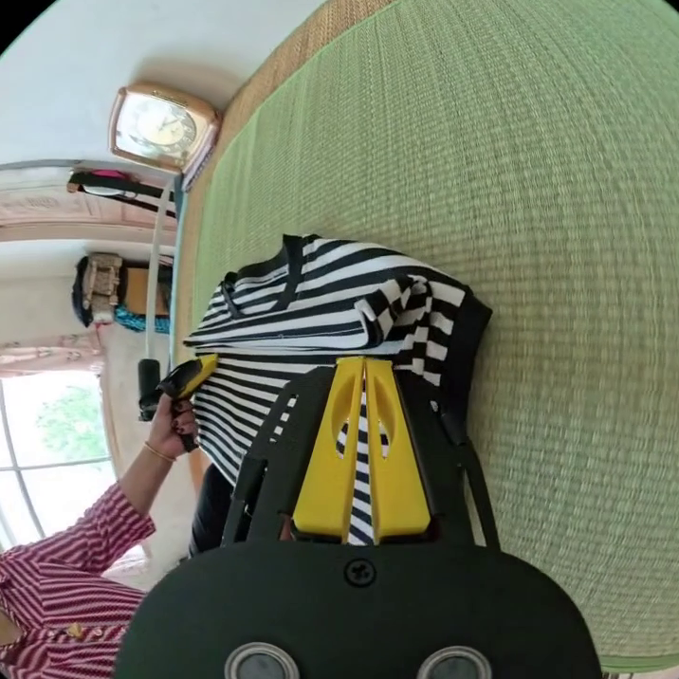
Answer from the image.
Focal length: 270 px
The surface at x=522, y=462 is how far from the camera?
approximately 0.152 meters
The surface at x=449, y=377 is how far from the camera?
approximately 0.181 meters
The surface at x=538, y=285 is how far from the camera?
approximately 0.155 meters
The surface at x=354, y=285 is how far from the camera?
approximately 0.266 meters
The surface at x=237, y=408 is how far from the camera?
approximately 0.476 meters
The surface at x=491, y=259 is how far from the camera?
approximately 0.181 meters
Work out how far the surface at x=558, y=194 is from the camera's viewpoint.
approximately 0.139 meters
